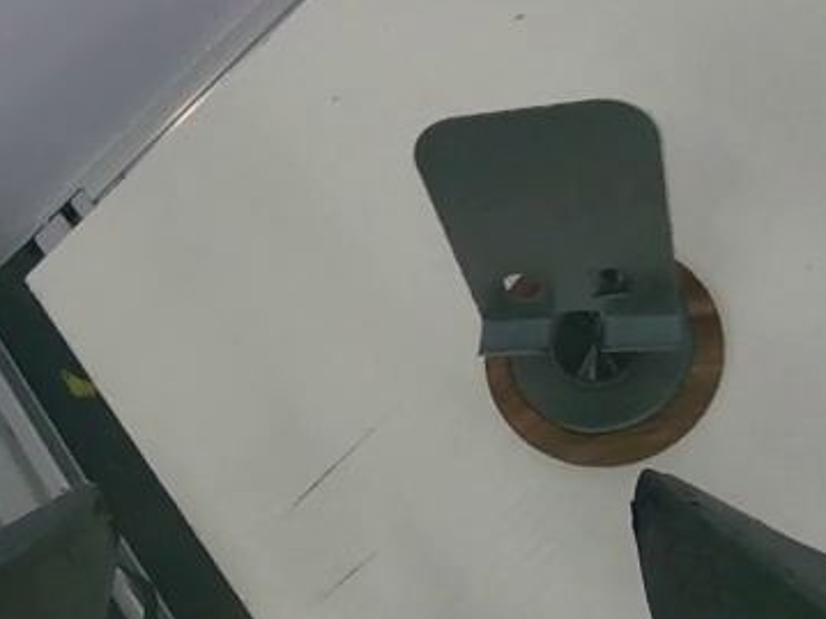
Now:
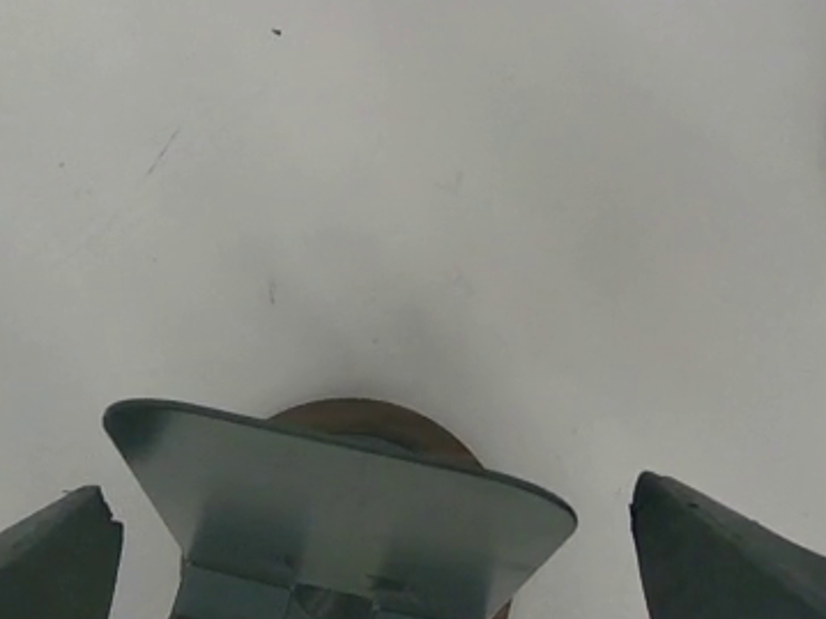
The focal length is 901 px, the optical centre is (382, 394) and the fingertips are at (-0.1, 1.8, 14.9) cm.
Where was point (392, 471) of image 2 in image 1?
[558, 134]
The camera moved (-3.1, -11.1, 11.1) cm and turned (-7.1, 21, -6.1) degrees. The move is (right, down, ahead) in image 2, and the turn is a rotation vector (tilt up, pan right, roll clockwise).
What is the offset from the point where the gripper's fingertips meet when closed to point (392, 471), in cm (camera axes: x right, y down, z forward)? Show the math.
Same point in image 1: (558, 134)
Lens distortion: small
Corrected for the turn = (558, 134) rotated by (7.1, -21, 6.1) degrees = (259, 13)
Parallax in y = 13 − 471 = -458 px
Pixels from centre = 13 − 394 = -381 px
Depth = (focal length × move down − pixels from centre × move ahead) / parallax = (901 × (-11.1) − (-381) × 11.1) / (-458) = (-10001.1 − (-4229.1)) / (-458) = -5772 / (-458) = 12.6 cm
Right of the camera = (x − centre x) × depth / focal length = (392 − 382) × 12.6 / 901 = 0.1 cm
Down from the camera = (y − centre y) × depth / focal length = (471 − 394) × 12.6 / 901 = 1.1 cm
Offset = (right, down, depth) − fingertips = (0.1, 1.1, 12.6) − (-0.1, 1.8, 14.9) = (0.2, -0.7, -2.3) cm
Between the fingers? no
